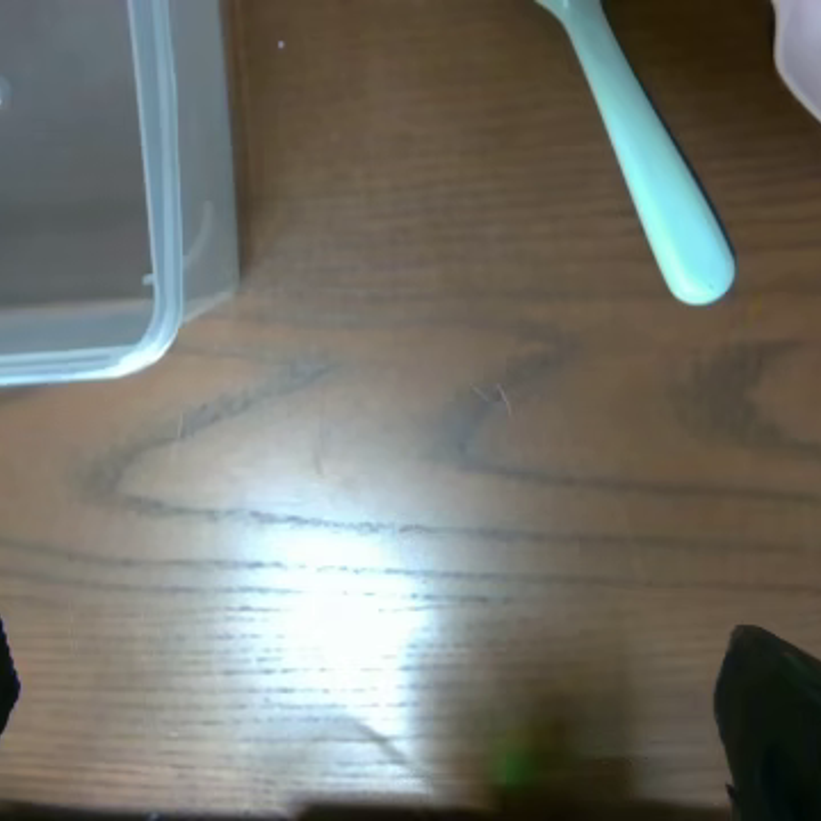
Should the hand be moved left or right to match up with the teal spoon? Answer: Right.
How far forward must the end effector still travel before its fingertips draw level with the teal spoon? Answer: Roughly 16.9 centimetres.
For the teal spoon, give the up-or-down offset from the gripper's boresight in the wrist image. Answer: Up: 1.7 centimetres.
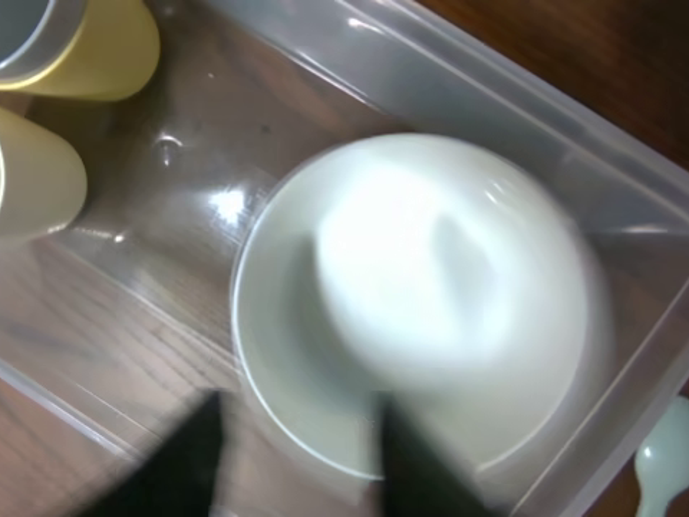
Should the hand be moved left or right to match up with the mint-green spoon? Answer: Right.
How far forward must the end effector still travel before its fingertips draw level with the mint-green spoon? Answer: Roughly 10.8 centimetres.
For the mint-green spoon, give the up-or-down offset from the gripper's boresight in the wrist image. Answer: Down: 12.3 centimetres.
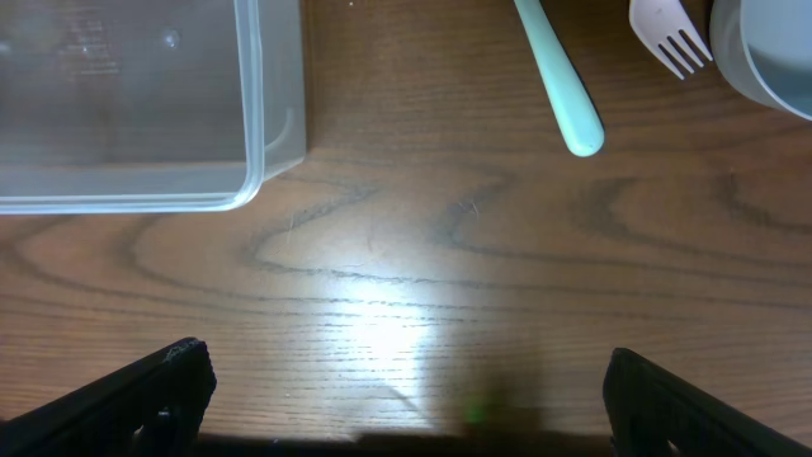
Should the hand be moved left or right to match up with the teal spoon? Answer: Right.
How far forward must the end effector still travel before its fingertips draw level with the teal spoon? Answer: Roughly 17.4 centimetres.
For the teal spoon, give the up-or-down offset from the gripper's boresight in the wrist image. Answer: Up: 3.5 centimetres.
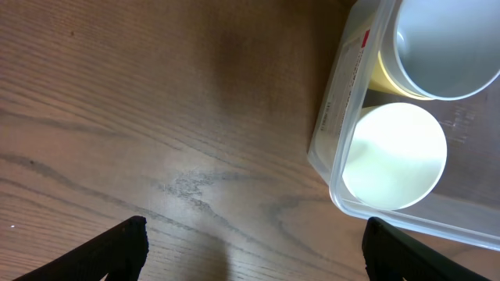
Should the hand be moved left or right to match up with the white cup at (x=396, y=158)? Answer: Right.
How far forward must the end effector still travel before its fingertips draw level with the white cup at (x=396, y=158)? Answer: Roughly 10.0 centimetres.
